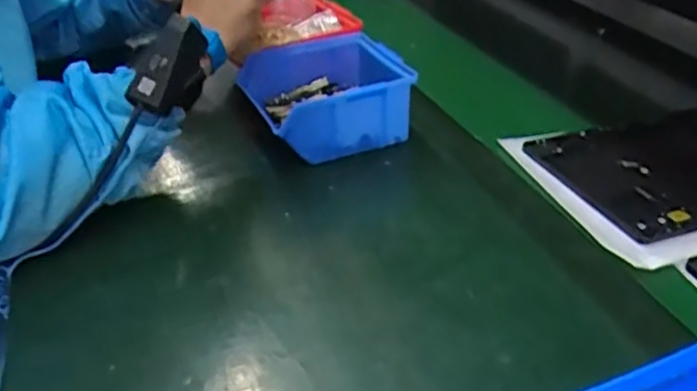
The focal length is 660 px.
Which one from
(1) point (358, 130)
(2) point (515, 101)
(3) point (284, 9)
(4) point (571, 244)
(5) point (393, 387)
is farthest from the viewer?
(2) point (515, 101)

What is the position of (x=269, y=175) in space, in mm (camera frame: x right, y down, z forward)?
(-66, -17, 559)

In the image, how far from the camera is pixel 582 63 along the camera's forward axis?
0.984m

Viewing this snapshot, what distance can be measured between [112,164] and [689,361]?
15.06 inches

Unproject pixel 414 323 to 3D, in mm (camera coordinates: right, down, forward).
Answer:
(42, 82, 421)

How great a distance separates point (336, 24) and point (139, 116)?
27.5cm

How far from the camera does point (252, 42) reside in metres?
0.703

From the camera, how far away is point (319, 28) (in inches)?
27.16

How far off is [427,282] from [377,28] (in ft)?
2.216

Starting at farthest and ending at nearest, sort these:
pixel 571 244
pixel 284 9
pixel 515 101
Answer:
pixel 515 101, pixel 284 9, pixel 571 244

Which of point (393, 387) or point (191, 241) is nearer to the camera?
point (393, 387)

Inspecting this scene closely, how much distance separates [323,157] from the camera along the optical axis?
0.573 meters

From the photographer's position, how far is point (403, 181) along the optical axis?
1.842 ft

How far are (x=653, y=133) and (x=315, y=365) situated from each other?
41.7 centimetres

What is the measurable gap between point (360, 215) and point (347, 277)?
0.264 ft

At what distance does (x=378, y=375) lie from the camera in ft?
1.229

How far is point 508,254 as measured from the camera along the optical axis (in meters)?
0.465

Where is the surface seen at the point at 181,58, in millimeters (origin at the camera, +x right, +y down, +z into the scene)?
(-123, -101, 487)

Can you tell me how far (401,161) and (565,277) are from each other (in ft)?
0.642

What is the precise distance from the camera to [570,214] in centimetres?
50.5

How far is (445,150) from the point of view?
598 millimetres

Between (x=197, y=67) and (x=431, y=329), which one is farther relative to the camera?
(x=197, y=67)

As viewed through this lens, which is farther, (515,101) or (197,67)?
(515,101)
